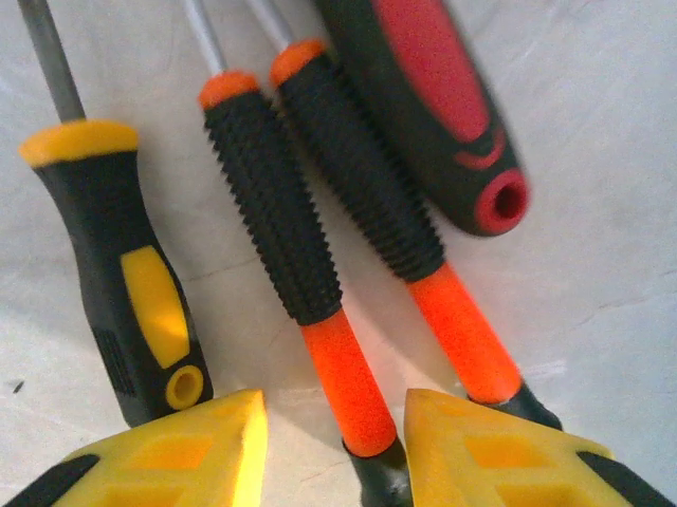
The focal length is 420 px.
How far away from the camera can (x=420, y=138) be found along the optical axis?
0.213 ft

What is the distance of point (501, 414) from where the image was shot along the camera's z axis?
76 millimetres

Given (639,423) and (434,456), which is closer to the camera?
(434,456)

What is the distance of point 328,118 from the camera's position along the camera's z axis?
0.222 ft

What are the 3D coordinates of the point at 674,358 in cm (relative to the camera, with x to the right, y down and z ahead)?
(8.1, 2.5, 9.8)

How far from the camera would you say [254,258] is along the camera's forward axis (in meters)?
0.086

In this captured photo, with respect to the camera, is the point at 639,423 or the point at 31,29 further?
the point at 639,423

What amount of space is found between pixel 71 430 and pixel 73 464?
0.041 m

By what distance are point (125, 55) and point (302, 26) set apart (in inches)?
1.26

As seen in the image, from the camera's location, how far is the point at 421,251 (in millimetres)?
75

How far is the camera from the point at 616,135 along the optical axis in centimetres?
8.3

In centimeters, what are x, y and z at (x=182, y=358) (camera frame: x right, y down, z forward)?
(-2.8, 1.9, 7.7)

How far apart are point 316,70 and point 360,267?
3.9 cm

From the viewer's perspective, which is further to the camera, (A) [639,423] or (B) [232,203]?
(A) [639,423]

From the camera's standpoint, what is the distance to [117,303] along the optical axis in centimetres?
7.1

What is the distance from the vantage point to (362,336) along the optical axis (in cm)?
9.2

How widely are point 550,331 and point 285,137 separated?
73 mm

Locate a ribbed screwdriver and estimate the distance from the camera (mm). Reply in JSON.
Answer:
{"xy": [270, 223], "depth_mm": 69}
